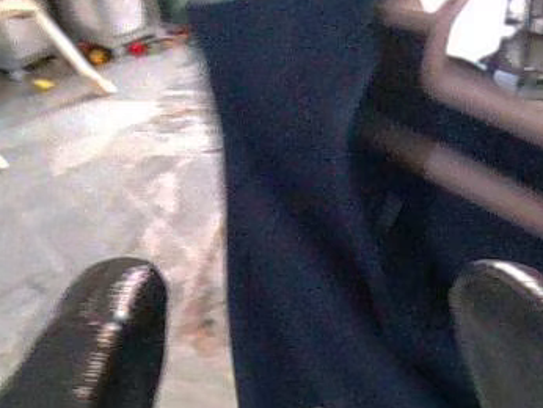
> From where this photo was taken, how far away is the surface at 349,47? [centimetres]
About 25 centimetres
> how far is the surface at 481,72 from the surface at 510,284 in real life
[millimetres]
About 191 millimetres
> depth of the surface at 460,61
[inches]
About 10 inches
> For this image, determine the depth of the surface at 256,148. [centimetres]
About 28 centimetres
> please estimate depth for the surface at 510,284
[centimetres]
About 9 centimetres
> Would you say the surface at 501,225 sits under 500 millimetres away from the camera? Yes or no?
Yes
